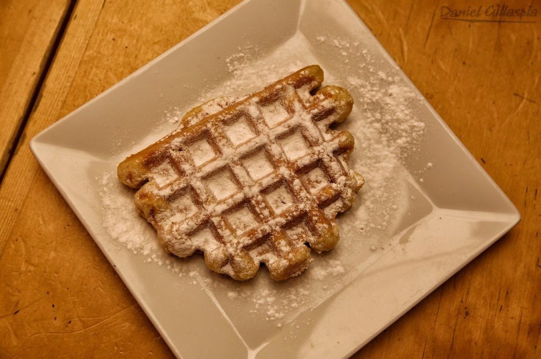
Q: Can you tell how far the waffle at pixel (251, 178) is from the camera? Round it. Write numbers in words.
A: thirty-nine centimetres
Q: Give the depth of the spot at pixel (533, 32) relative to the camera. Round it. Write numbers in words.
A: forty-three centimetres
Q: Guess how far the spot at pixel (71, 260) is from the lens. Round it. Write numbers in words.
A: forty centimetres
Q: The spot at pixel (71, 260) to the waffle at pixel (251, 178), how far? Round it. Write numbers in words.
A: twelve centimetres
